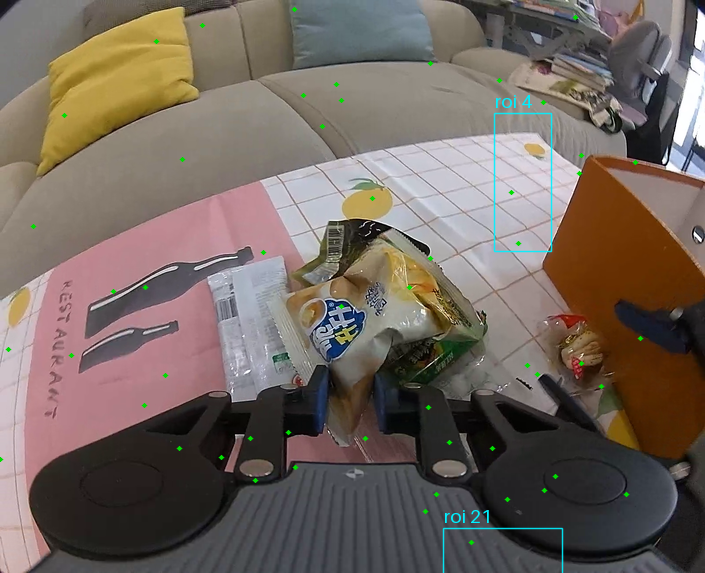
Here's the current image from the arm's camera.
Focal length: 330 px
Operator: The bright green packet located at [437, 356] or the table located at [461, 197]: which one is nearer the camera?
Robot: bright green packet
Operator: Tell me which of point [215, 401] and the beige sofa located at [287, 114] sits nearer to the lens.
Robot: point [215, 401]
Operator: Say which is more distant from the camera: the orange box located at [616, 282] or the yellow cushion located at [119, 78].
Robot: yellow cushion
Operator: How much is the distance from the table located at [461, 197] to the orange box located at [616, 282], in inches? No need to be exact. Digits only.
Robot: 8
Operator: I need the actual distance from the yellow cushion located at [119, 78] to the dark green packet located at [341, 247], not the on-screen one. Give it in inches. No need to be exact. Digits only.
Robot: 30
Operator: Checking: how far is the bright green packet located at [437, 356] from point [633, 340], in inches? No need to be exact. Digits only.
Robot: 6
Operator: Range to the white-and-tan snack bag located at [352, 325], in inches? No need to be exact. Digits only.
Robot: 6
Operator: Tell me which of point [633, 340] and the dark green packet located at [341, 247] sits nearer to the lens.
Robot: point [633, 340]
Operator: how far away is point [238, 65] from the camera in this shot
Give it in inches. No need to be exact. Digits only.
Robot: 30
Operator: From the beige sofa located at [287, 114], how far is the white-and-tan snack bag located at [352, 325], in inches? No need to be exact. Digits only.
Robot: 20
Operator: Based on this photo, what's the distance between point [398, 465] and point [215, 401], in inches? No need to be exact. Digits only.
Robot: 2
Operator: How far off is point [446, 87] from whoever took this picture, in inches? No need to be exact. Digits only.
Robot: 23
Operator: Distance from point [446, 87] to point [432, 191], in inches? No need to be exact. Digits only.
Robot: 18
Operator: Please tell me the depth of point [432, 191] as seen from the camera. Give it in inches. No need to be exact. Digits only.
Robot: 13
